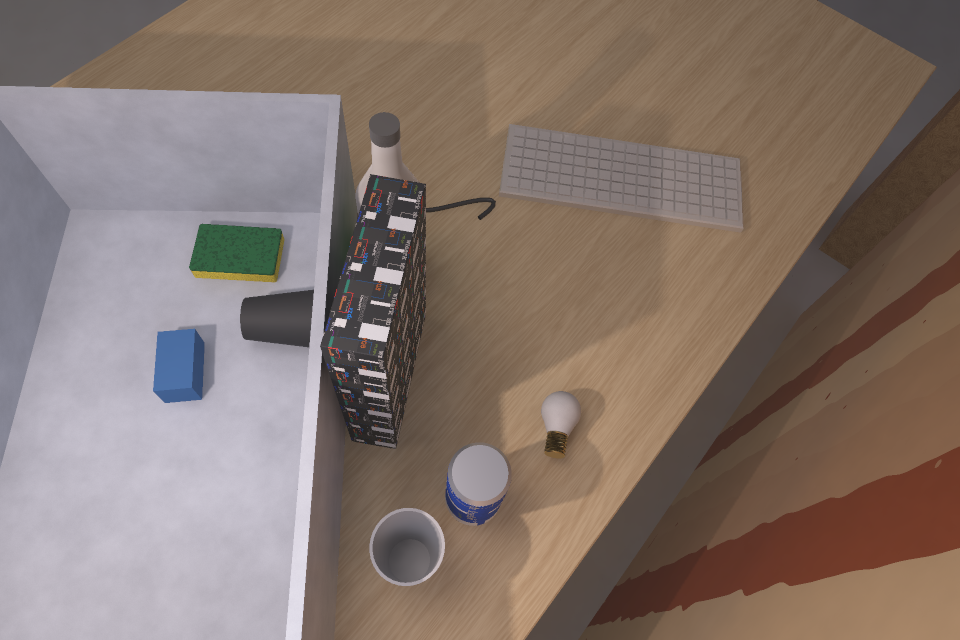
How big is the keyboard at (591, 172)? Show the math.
Physical size ~ 35.3 cm
Opposite edges: (504, 160), (741, 195)
Size in pixels = sqrt((741 - 504)**2 + (195 - 160)**2) = 240 px
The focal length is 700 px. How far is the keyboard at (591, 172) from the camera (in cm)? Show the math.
Depth = focal length * physical size / size in pixels = 700 * 35.3 / 240 = 103.0 cm
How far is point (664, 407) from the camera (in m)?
0.89
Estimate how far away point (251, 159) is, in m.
0.87
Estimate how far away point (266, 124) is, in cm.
81.6
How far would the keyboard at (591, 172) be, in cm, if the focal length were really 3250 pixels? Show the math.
Depth = focal length * physical size / size in pixels = 3250 * 35.3 / 240 = 478.0 cm
